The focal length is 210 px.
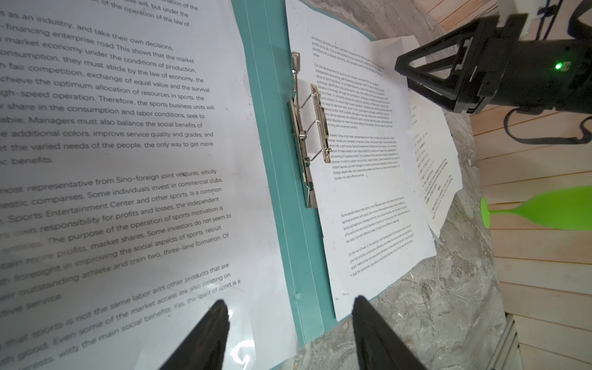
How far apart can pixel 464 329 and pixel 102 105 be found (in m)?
0.561

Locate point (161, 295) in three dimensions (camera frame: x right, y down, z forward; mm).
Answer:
(-77, 59, 124)

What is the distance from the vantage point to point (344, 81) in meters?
0.249

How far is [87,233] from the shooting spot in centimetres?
11.0

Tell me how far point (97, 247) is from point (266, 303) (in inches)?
4.39

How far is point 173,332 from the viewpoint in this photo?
0.126 metres

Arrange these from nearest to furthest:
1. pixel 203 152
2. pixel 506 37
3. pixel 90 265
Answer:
pixel 90 265
pixel 203 152
pixel 506 37

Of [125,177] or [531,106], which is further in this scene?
[531,106]

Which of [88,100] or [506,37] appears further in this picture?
[506,37]

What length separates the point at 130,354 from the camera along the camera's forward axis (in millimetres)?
113

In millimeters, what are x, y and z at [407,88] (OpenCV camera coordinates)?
(199, -161, 350)

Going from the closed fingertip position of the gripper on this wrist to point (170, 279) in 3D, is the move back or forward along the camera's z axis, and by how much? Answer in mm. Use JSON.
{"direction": "forward", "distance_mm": 34}

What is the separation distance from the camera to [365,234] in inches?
9.31

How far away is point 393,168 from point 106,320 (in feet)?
1.034

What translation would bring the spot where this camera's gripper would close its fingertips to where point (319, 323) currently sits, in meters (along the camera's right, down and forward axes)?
(0.027, 0.061, 0.092)

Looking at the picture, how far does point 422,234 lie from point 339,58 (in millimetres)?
265

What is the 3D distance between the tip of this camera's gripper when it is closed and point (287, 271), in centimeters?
8.1

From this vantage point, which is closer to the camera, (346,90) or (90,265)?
(90,265)

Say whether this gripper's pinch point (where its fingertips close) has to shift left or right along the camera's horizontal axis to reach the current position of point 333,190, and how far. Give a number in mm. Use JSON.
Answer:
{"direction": "right", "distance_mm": 46}

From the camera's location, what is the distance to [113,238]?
0.378 feet

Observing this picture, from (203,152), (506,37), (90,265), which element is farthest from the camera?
(506,37)

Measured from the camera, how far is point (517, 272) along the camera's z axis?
1.774 ft

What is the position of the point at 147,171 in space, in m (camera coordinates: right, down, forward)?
(-0.088, -0.011, 0.128)

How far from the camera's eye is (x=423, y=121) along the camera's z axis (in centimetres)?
37.5

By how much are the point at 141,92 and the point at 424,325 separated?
1.321ft

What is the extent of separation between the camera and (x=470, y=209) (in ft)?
1.524

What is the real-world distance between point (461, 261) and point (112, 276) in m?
0.522
